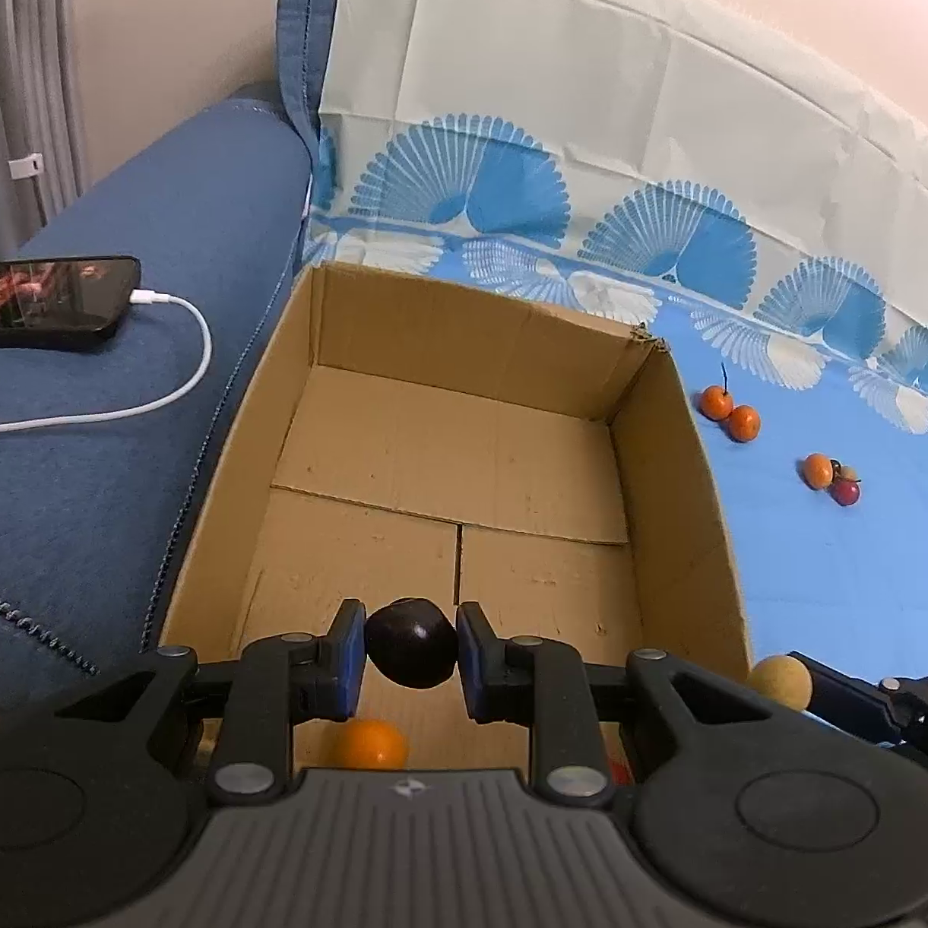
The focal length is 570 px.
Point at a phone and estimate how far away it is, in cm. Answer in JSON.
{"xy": [64, 304], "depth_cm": 26.3}
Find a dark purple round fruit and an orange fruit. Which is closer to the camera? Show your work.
Dark purple round fruit: pixel (410, 636), depth ≈ 13.0 cm
Orange fruit: pixel (363, 742), depth ≈ 25.9 cm
Depths: 13.0 < 25.9
Closer to the camera: dark purple round fruit
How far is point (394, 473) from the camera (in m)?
0.412
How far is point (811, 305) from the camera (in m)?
0.682
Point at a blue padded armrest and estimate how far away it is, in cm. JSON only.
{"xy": [1, 568], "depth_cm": 19.5}
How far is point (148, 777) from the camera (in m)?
0.056
